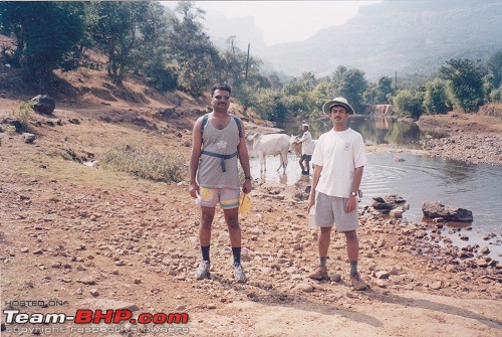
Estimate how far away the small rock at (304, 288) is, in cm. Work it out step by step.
Edges: (296, 284), (313, 290)
Actual span ≈ 20.7 cm
Span in pixels = √((313 − 296)² + (290 − 284)²) = 18 px
Focal length ≈ 400 px
Distance from the camera = focal length × actual span ÷ span in pixels = 400 × 20.7 ÷ 18 = 460.0 cm
